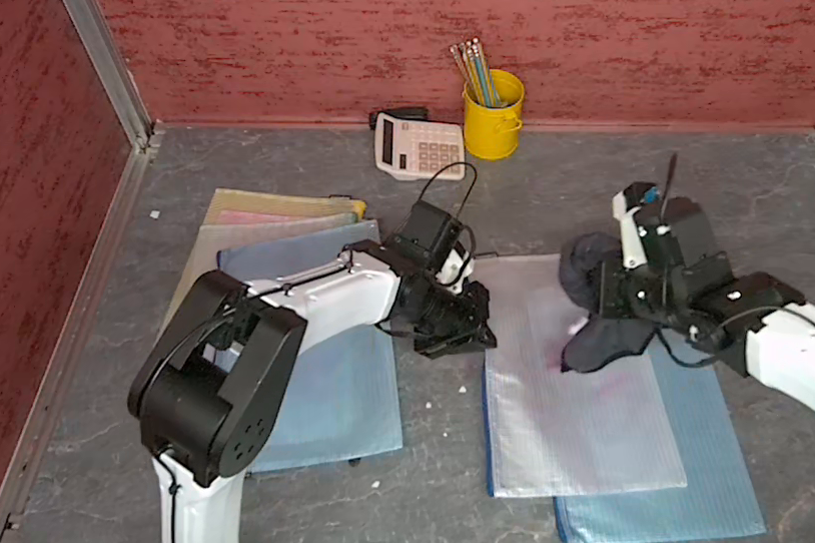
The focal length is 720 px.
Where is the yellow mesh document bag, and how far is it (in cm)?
(246, 204), 113.3 cm
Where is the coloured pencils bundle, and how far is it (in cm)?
(485, 89), 113.3 cm
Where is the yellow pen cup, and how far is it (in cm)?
(492, 131), 114.7 cm
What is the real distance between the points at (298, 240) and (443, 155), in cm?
26.8
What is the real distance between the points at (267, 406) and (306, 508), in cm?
37.8
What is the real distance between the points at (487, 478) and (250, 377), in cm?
43.6
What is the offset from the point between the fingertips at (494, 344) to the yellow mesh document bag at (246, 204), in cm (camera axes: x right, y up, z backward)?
-37.6, 17.9, -19.4
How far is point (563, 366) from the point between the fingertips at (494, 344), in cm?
9.5
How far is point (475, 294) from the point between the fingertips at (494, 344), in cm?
10.8
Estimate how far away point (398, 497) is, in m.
0.85
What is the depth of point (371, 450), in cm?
87.0
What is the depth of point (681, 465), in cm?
87.2
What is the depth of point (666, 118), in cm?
125.5
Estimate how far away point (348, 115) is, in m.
1.25
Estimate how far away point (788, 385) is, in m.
0.57
